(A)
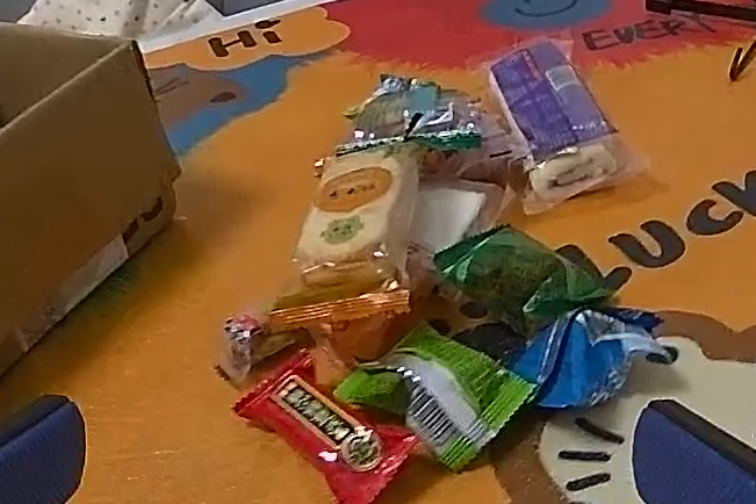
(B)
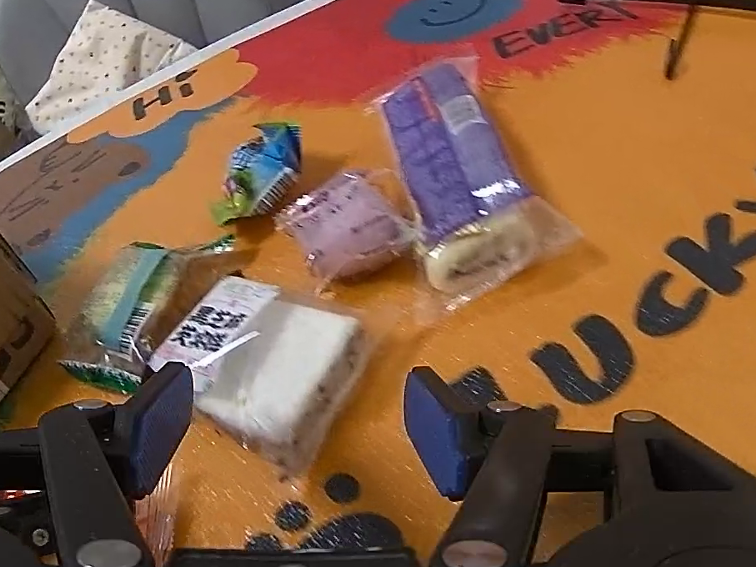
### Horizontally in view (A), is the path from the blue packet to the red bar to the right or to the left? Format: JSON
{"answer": "left"}

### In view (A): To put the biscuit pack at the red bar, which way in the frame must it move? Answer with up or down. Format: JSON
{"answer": "down"}

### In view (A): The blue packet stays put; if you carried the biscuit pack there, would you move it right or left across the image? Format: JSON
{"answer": "right"}

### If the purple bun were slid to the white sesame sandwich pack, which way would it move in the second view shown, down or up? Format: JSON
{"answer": "down"}

